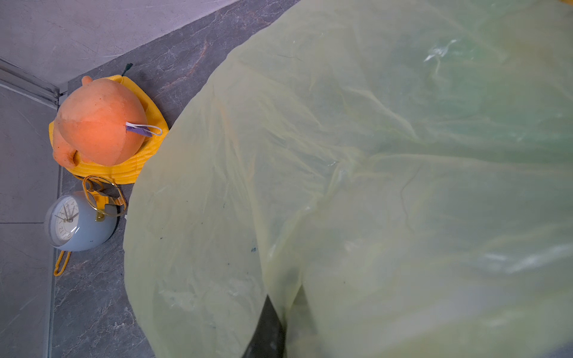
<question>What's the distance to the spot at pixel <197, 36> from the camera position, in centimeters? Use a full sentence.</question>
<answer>The distance from the camera to the spot at pixel <197, 36> is 38.9 cm.</answer>
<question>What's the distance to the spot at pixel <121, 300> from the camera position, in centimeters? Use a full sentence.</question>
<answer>The distance from the camera to the spot at pixel <121, 300> is 30.7 cm.</answer>
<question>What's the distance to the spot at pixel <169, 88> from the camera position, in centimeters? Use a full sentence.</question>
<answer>The distance from the camera to the spot at pixel <169, 88> is 37.6 cm.</answer>
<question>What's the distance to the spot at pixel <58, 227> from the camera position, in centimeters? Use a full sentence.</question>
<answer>The distance from the camera to the spot at pixel <58, 227> is 30.3 cm.</answer>
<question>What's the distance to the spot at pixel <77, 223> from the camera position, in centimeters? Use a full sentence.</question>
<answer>The distance from the camera to the spot at pixel <77, 223> is 29.2 cm.</answer>
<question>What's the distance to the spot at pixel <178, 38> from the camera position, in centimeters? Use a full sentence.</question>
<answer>The distance from the camera to the spot at pixel <178, 38> is 39.9 cm.</answer>
